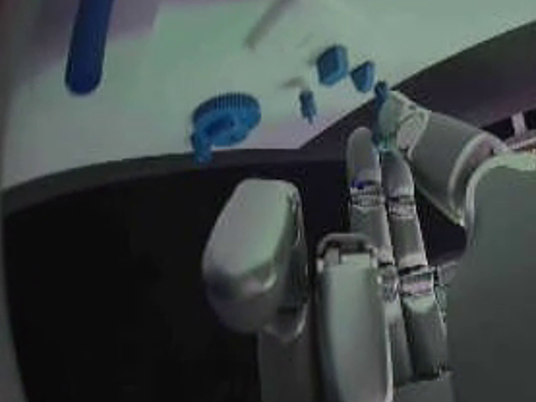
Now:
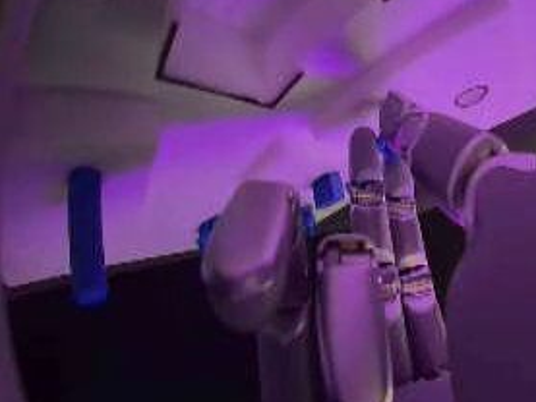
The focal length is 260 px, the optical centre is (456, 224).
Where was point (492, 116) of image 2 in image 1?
[502, 15]
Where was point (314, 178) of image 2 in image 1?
[320, 52]
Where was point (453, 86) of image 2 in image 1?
out of view
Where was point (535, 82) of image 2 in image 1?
out of view
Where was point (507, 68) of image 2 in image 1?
out of view
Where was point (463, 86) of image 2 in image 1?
out of view
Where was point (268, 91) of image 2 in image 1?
out of view
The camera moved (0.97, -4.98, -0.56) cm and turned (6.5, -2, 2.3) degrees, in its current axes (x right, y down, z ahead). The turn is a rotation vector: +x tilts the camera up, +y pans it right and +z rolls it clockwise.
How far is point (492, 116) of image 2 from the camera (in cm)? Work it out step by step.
In image 1: (502, 15)
Lens distortion: too large to triangulate
Depth: about 22.0 cm
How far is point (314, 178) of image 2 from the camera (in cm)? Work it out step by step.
In image 1: (320, 52)
Lens distortion: too large to triangulate
Depth: about 17.5 cm
